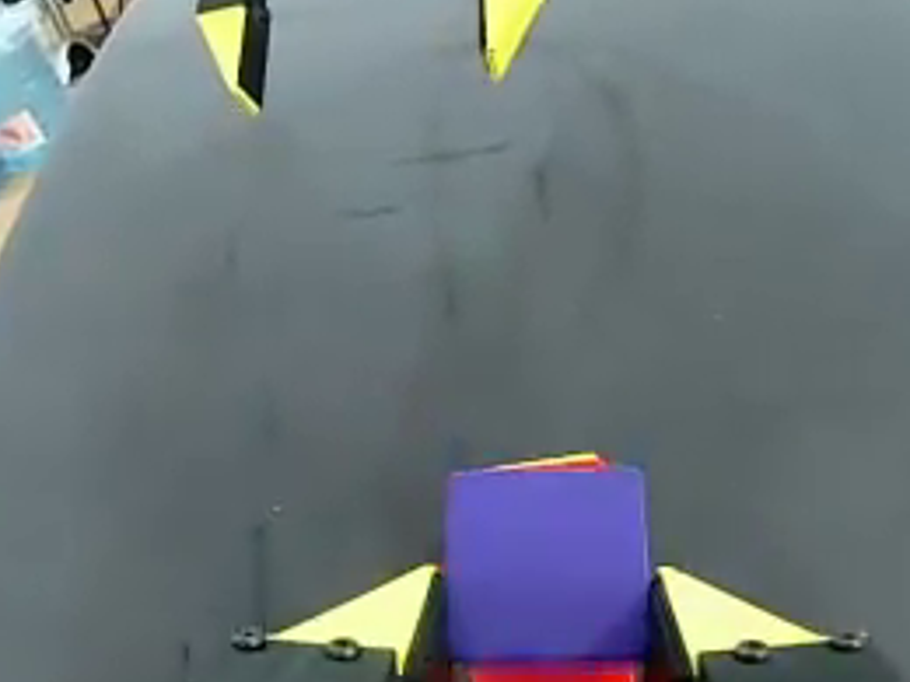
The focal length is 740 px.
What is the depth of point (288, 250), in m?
0.35
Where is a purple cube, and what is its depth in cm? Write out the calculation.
Pixel: (547, 547)
Edges: (445, 567), (648, 562)
Apparent size = √((648 − 445)² + (567 − 562)²) = 203 px
Physical size ≈ 3.1 cm
Depth = focal length × physical size / apparent size = 740 × 3.1 / 203 = 11.3 cm
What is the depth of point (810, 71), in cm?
40.7
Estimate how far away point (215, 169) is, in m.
0.40
